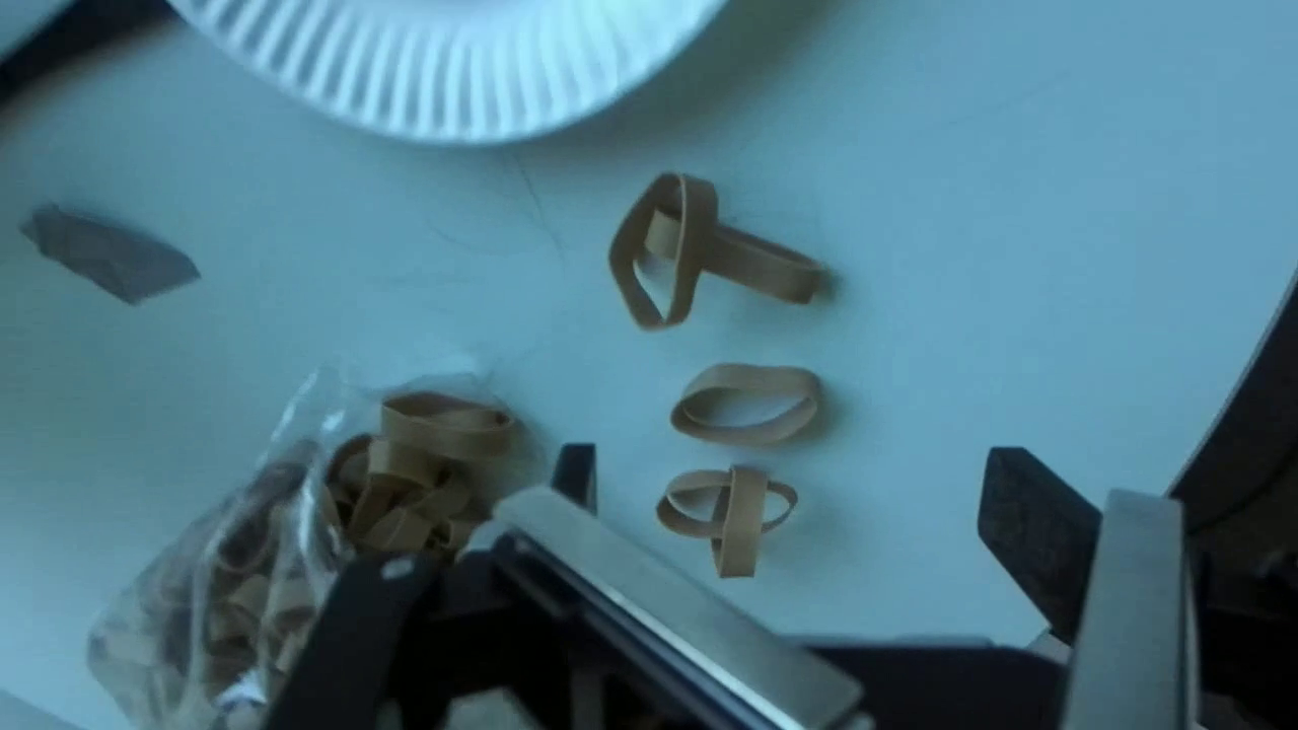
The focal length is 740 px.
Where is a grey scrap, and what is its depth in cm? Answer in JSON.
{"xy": [137, 267], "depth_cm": 31.3}
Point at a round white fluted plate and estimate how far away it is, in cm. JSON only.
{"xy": [452, 72], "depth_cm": 23.1}
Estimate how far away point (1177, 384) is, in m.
0.24
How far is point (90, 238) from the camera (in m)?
0.31
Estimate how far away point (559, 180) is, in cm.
25.5
